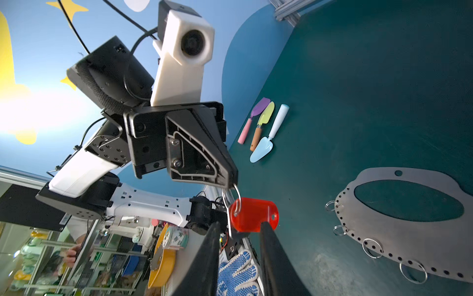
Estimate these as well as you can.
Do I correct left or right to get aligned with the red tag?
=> right
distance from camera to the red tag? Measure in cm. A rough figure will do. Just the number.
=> 12
